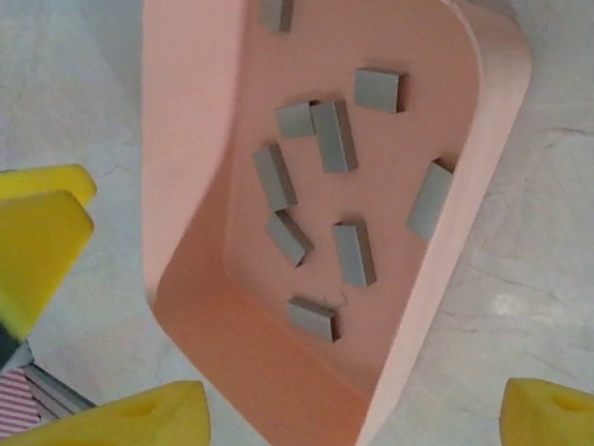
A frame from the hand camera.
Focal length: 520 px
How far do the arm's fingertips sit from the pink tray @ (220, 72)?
6.6 inches
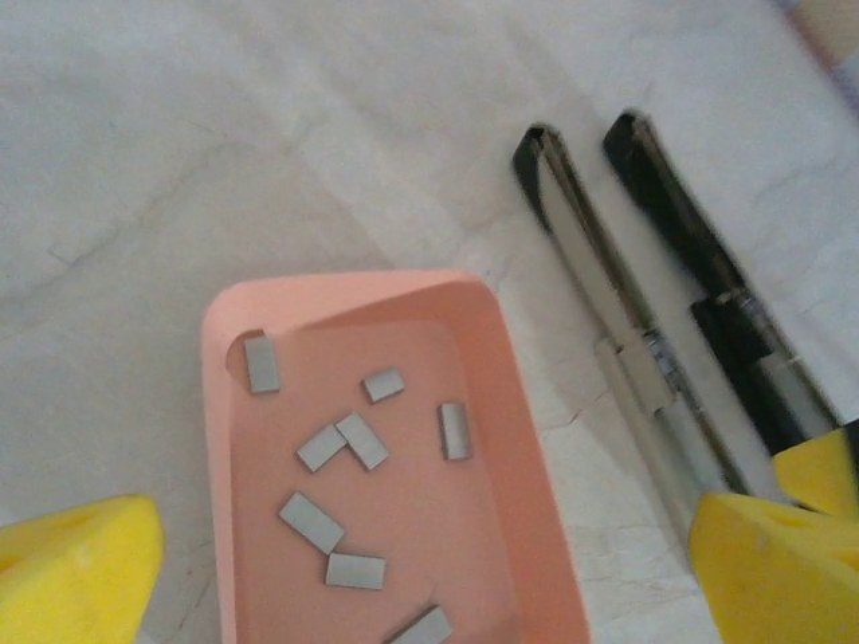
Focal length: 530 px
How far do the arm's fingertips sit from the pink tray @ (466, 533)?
6.5 inches
